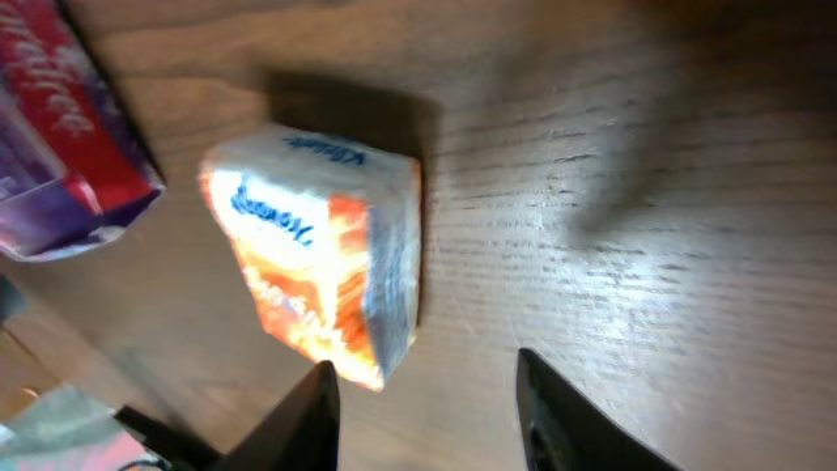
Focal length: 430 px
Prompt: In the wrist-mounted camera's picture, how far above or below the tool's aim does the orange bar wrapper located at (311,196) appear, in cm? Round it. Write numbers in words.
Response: up by four centimetres

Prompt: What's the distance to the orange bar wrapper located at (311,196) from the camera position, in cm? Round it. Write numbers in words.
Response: nine centimetres

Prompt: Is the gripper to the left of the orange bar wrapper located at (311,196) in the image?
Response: no

